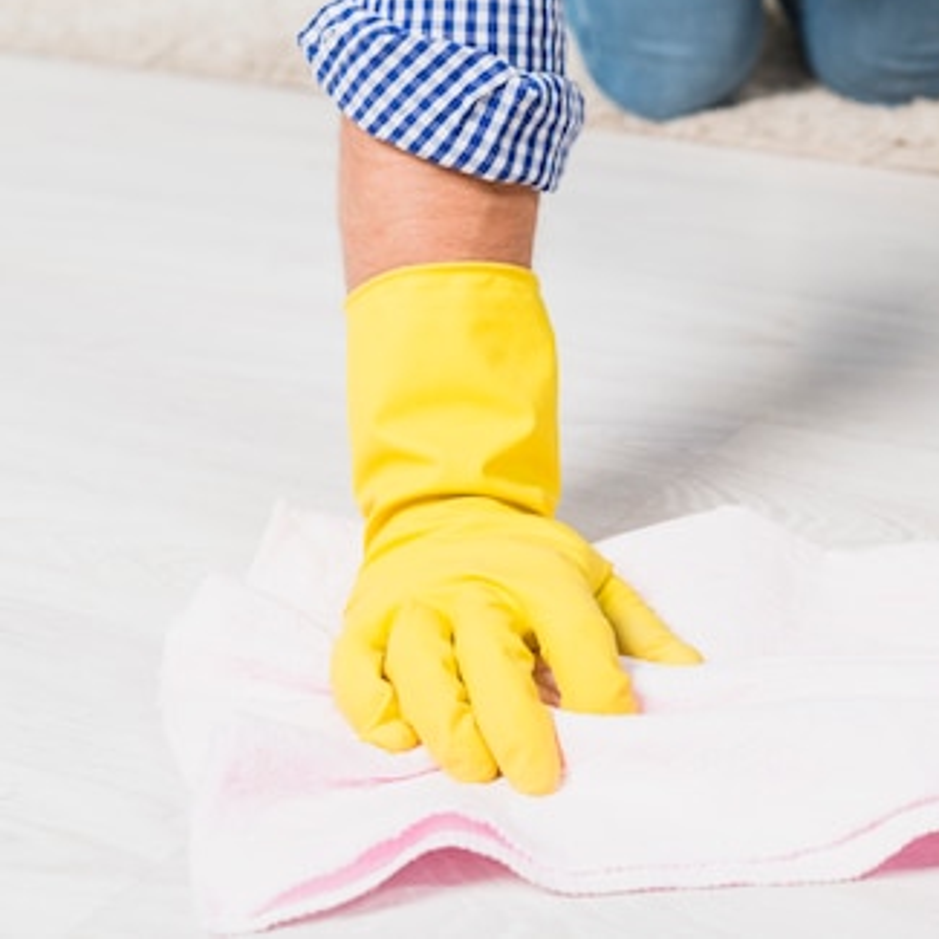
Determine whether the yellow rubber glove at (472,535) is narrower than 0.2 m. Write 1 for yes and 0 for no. 1
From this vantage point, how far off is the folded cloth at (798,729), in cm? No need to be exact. 160
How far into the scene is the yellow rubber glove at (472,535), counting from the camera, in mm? 1706
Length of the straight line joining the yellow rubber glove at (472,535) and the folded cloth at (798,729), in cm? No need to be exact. 21
